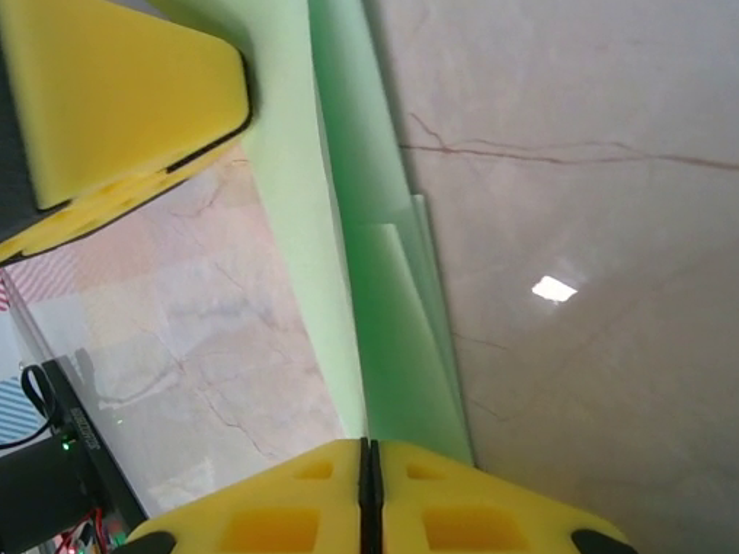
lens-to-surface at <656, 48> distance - 5 centimeters.
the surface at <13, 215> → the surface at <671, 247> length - 8 centimeters.
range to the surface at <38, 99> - 7 centimeters.
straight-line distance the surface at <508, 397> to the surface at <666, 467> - 2 centimeters.
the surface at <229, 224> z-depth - 14 centimeters.
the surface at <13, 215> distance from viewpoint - 7 centimeters.
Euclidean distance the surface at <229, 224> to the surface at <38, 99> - 6 centimeters.
